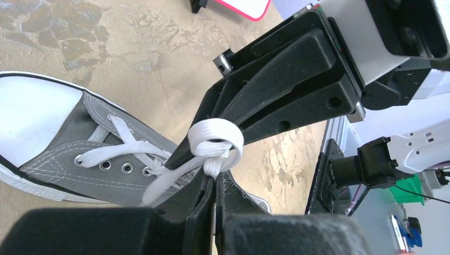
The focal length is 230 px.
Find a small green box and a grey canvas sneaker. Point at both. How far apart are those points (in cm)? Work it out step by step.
Small green box: at (411, 184), depth ~ 80.9 cm
Grey canvas sneaker: at (83, 154), depth ~ 15.8 cm
Gap across the image ~ 77.9 cm
Depth gap = 80.9 - 15.8 = 65.1 cm
Distance = sqrt(gap across the image**2 + depth gap**2) = sqrt(77.9**2 + 65.1**2) = 101.5 cm
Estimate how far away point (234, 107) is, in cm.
14.2
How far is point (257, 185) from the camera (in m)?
0.350
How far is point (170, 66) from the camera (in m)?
0.300
